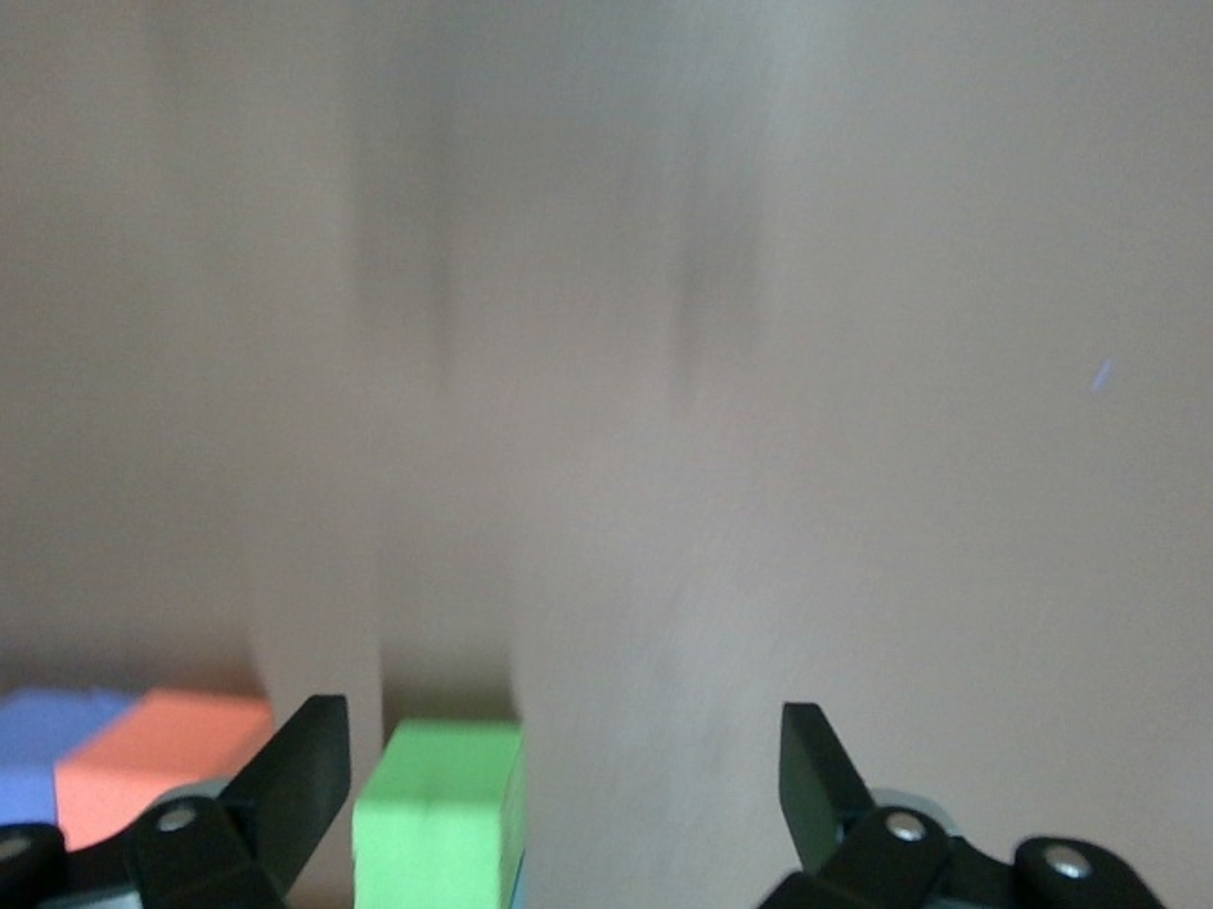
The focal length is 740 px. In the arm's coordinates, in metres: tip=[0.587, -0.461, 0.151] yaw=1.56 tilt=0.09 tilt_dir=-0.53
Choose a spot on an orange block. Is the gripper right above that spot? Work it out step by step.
Orange block: pixel (179, 737)
Going straight down, the gripper lands at: (605, 544)
Gap right in the image ≈ -0.184 m
Gap up in the image ≈ -0.077 m
Image right, in the arm's axes = (cos(yaw), sin(yaw)) = (cos(1.56), sin(1.56)) = (0.011, 1.000)
Image up, in the arm's axes = (-sin(yaw), cos(yaw)) = (-1.000, 0.011)
Move = gap right · image right + gap up · image up = -0.184 · (0.011, 1.000) + (-0.077) · (-1.000, 0.011) = (0.075, -0.185) m
Target = tip + move = (0.587, -0.461) + (0.075, -0.185) = (0.662, -0.646) m
Length of the move = √(0.075² + (-0.185)²) = 0.200 m
Lined up (within 0.02 m)? 0.200 ≥ 0.02, so no
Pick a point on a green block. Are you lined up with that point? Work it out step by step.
Green block: pixel (440, 813)
Going straight down, the gripper lands at: (605, 544)
Gap right in the image ≈ -0.060 m
Gap up in the image ≈ -0.087 m
Image right, in the arm's axes = (cos(yaw), sin(yaw)) = (cos(1.56), sin(1.56)) = (0.011, 1.000)
Image up, in the arm's axes = (-sin(yaw), cos(yaw)) = (-1.000, 0.011)
Move = gap right · image right + gap up · image up = -0.060 · (0.011, 1.000) + (-0.087) · (-1.000, 0.011) = (0.086, -0.061) m
Target = tip + move = (0.587, -0.461) + (0.086, -0.061) = (0.673, -0.522) m
Length of the move = √(0.086² + (-0.061)²) = 0.105 m
Lined up (within 0.02 m)? 0.105 ≥ 0.02, so no
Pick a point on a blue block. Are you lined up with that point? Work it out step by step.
Blue block: pixel (48, 724)
Going straight down, the gripper lands at: (605, 544)
Gap right in the image ≈ -0.250 m
Gap up in the image ≈ -0.076 m
Image right, in the arm's axes = (cos(yaw), sin(yaw)) = (cos(1.56), sin(1.56)) = (0.011, 1.000)
Image up, in the arm's axes = (-sin(yaw), cos(yaw)) = (-1.000, 0.011)
Move = gap right · image right + gap up · image up = -0.250 · (0.011, 1.000) + (-0.076) · (-1.000, 0.011) = (0.073, -0.251) m
Target = tip + move = (0.587, -0.461) + (0.073, -0.251) = (0.660, -0.712) m
Length of the move = √(0.073² + (-0.251)²) = 0.261 m
Lined up (within 0.02 m)? 0.261 ≥ 0.02, so no
